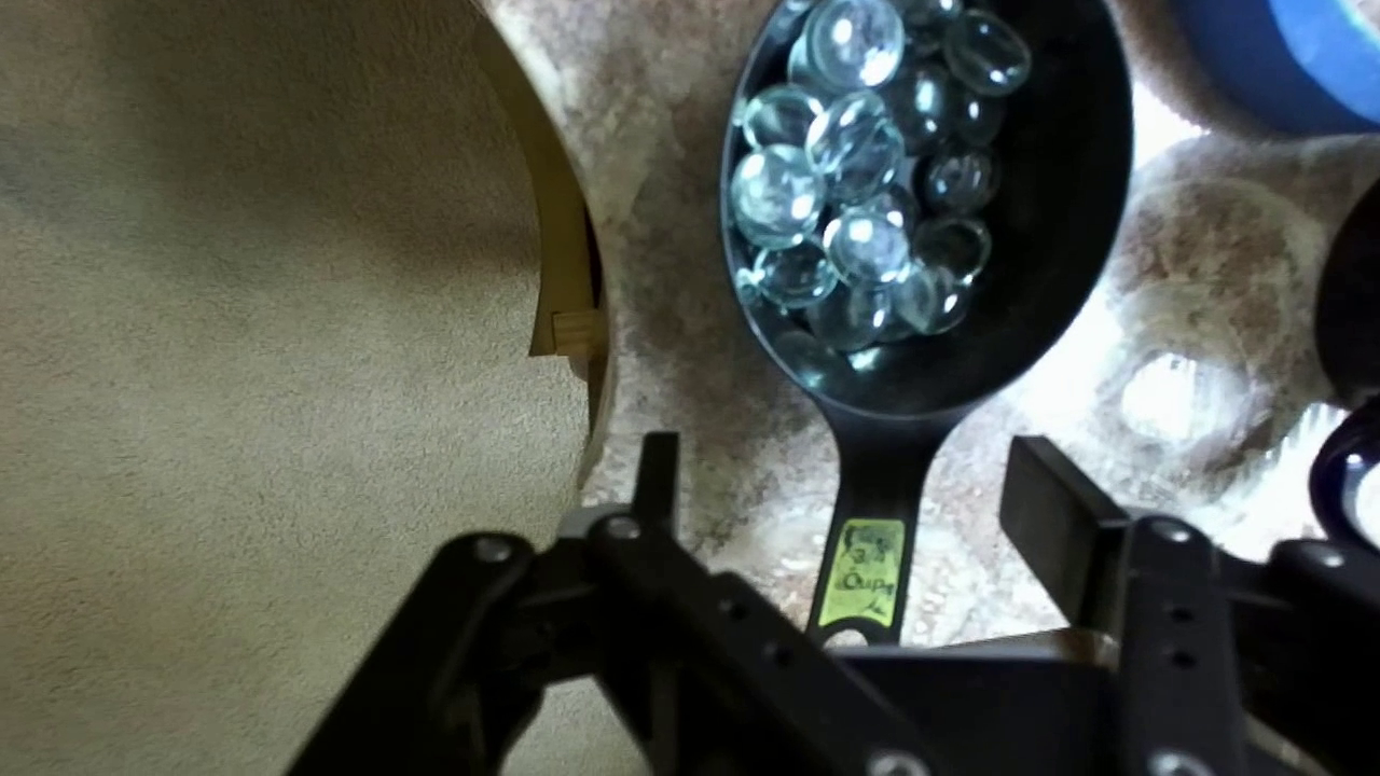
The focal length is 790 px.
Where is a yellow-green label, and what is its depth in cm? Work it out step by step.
Pixel: (865, 572)
Endpoints: (830, 568), (899, 580)
Apparent span = sqrt((899 - 830)^2 + (580 - 568)^2) = 70 px
Actual span: about 1.6 cm
Distance from the camera = focal length * actual span / apparent span = 790 * 1.6 / 70 = 18.1 cm
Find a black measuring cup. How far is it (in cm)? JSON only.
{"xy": [893, 391], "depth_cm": 17.0}
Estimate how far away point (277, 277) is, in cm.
69.8
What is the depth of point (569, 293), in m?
0.320
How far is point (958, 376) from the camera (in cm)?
16.9
